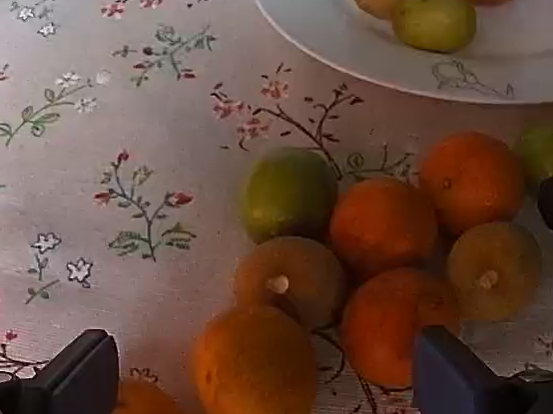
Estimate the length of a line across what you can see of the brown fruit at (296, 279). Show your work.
Actual size: about 2.9 cm
Endpoints: (241, 260), (344, 296)
Apparent size = sqrt((344 - 241)^2 + (296 - 260)^2) = 109 px
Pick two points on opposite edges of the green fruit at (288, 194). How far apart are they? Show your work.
Actual size: about 2.9 cm
Endpoints: (239, 197), (337, 192)
Apparent size = sqrt((337 - 239)^2 + (197 - 192)^2) = 98 px
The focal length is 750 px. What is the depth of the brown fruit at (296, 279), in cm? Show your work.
Depth = focal length * actual size / apparent size = 750 * 2.9 / 109 = 20.0 cm
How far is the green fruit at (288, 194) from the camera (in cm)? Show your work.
Depth = focal length * actual size / apparent size = 750 * 2.9 / 98 = 22.2 cm
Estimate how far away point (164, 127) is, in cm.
27.4
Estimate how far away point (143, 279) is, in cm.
22.7
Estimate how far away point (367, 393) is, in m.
0.191
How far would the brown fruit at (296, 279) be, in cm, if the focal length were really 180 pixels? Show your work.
Depth = focal length * actual size / apparent size = 180 * 2.9 / 109 = 4.8 cm
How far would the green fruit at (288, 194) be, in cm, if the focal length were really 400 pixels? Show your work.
Depth = focal length * actual size / apparent size = 400 * 2.9 / 98 = 11.8 cm
